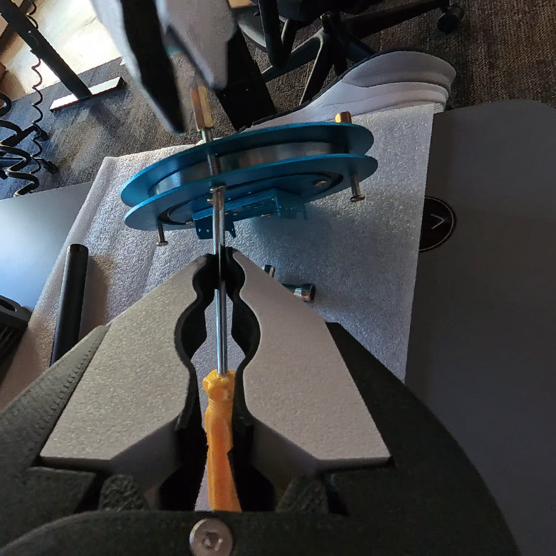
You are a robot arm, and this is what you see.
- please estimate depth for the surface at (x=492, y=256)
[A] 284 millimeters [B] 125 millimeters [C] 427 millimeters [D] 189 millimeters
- [D] 189 millimeters
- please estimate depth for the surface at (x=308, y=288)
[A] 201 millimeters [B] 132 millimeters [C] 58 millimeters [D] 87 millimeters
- [A] 201 millimeters
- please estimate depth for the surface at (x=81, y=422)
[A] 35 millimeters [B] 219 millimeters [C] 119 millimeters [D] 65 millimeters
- [D] 65 millimeters
